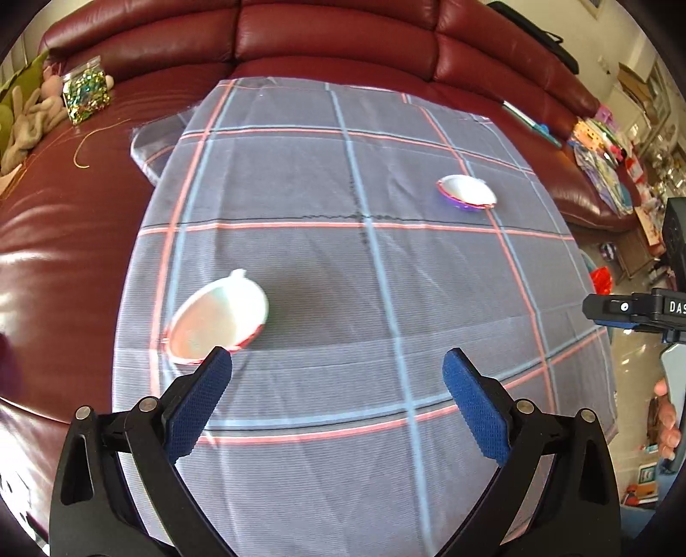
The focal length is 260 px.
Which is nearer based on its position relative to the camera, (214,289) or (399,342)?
(214,289)

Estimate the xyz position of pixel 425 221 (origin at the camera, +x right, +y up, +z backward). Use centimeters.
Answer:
(8.8, 5.6, -24.2)

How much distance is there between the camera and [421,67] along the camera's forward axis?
0.69 metres

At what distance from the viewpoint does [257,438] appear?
13.7 cm

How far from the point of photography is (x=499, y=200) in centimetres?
29.2

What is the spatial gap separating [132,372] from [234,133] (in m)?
0.27

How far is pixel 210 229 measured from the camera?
198 millimetres

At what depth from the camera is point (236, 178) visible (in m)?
0.23

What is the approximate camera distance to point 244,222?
207mm

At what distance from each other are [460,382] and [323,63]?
0.83 meters

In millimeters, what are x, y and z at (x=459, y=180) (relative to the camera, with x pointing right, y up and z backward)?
(141, 110, -258)

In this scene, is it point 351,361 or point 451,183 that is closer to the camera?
point 351,361

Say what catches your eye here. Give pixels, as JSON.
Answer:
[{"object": "red sofa", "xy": [338, 38]}]

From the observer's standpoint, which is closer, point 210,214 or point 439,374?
point 439,374

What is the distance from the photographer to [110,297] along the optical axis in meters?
0.18

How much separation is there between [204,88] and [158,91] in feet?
0.37

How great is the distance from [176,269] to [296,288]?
0.10m

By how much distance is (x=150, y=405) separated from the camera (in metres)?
0.06
